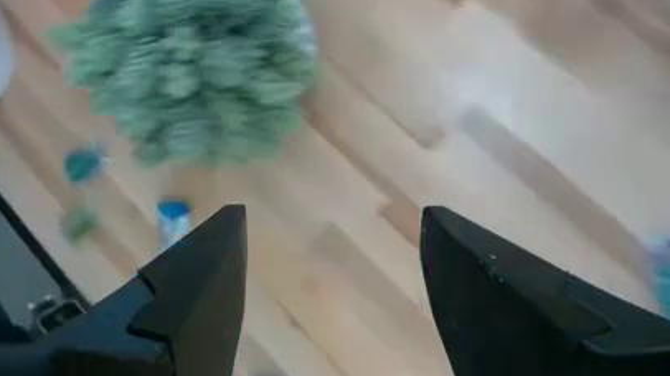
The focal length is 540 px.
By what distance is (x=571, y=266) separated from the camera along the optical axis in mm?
326

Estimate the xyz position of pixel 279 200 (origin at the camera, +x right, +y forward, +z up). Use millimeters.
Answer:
(-42, 404, -9)

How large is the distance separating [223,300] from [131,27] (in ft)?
0.70

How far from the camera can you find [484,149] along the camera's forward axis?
32.9cm

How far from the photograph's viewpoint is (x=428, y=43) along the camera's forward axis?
1.067 feet

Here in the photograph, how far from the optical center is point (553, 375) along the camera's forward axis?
0.217 feet

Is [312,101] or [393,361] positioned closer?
[312,101]

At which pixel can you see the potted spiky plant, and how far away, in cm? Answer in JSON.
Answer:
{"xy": [193, 35], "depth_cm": 25.2}

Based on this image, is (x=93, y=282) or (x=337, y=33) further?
(x=93, y=282)

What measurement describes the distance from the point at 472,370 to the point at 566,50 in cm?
25.4

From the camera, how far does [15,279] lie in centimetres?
205.1

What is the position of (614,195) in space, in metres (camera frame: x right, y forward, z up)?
(0.152, 0.305, -0.003)

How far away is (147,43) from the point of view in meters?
0.25

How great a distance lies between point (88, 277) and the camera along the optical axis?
52.8 cm

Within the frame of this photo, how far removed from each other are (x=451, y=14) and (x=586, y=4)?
71mm

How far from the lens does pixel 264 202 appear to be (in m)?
0.41

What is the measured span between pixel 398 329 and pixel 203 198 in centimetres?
18.2

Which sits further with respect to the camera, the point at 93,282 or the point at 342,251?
the point at 93,282
